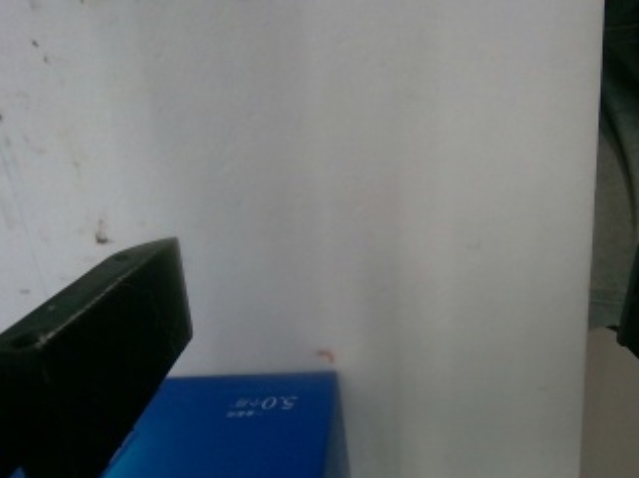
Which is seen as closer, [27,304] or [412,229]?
[412,229]

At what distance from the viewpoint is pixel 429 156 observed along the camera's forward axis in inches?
8.40

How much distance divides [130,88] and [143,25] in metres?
0.029

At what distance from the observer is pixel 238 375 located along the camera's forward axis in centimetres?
25.7

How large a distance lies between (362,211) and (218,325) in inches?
4.06

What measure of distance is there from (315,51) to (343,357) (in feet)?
0.528

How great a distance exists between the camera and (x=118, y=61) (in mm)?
218

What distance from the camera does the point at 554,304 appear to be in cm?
22.6

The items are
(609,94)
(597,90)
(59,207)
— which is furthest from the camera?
(609,94)

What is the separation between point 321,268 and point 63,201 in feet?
0.455

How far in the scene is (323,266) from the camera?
23.5 cm

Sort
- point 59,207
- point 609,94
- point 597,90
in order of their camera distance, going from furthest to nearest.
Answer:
point 609,94
point 59,207
point 597,90

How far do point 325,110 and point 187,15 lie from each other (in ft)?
0.250

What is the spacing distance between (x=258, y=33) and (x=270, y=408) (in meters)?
0.181

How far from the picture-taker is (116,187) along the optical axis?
0.773 ft

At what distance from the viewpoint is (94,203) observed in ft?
0.786

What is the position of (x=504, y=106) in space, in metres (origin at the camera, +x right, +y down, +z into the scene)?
(0.088, -0.064, 0.203)

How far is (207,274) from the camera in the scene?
0.243 metres

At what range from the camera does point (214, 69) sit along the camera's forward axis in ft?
0.703

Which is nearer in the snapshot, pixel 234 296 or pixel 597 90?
pixel 597 90

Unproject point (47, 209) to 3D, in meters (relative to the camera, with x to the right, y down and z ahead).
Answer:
(-0.142, -0.015, 0.243)

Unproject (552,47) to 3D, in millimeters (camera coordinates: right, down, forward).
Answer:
(108, -89, 193)

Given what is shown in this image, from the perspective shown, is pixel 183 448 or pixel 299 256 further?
pixel 299 256
